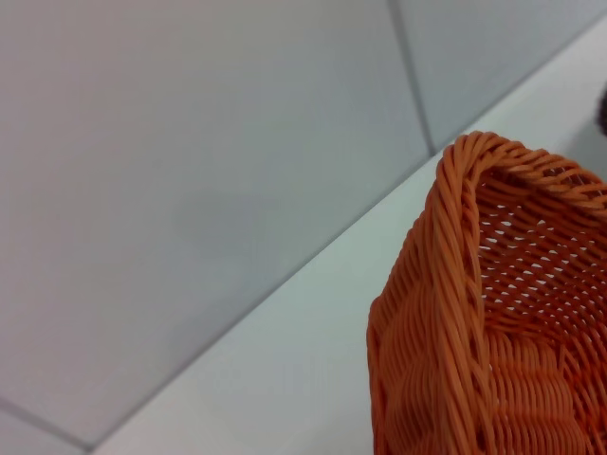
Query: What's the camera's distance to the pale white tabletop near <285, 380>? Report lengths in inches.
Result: 18.8 in.
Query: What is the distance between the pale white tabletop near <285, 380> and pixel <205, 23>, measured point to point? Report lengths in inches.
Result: 11.2 in.
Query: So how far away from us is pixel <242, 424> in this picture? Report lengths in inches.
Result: 18.5 in.
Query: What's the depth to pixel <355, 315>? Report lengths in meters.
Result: 0.488 m.
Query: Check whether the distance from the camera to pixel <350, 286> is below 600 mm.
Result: Yes.
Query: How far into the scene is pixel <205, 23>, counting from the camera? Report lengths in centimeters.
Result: 35.6 cm.
